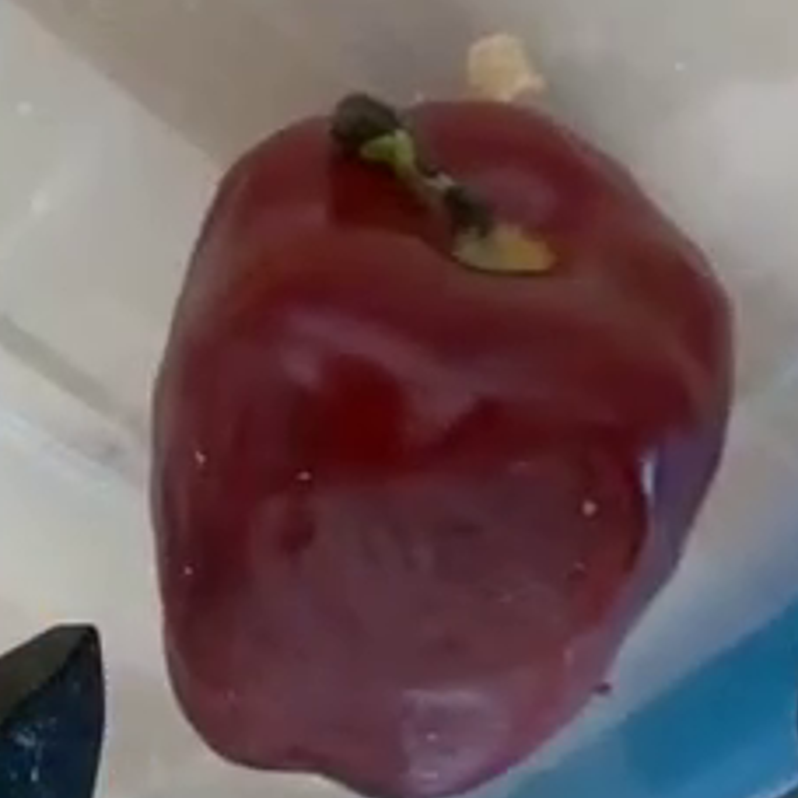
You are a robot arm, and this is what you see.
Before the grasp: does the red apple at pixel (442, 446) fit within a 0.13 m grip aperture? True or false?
true
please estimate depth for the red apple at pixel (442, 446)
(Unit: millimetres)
around 105 mm
